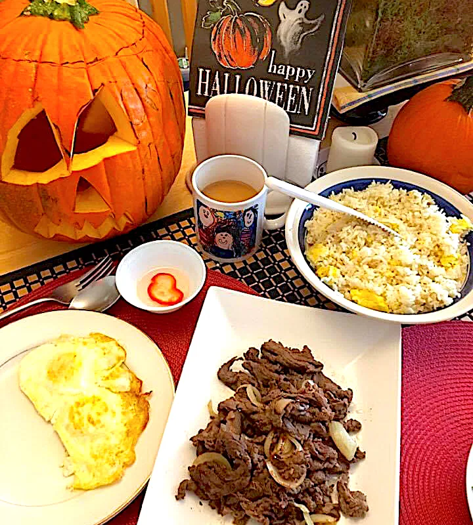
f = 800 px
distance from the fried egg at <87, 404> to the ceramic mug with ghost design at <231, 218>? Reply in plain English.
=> The 3D distance between the fried egg at <87, 404> and the ceramic mug with ghost design at <231, 218> comes to 237 millimetres.
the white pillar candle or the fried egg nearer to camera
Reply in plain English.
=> Of the white pillar candle and the fried egg, the camera is closer to the fried egg.
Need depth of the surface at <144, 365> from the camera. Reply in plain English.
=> The distance from the camera to the surface at <144, 365> comes out to 772 millimetres.
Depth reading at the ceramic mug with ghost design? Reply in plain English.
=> The distance from the camera to the ceramic mug with ghost design comes out to 826 millimetres.
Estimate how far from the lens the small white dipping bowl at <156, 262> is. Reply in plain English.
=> By my estimate, the small white dipping bowl at <156, 262> is 853 millimetres from the camera.
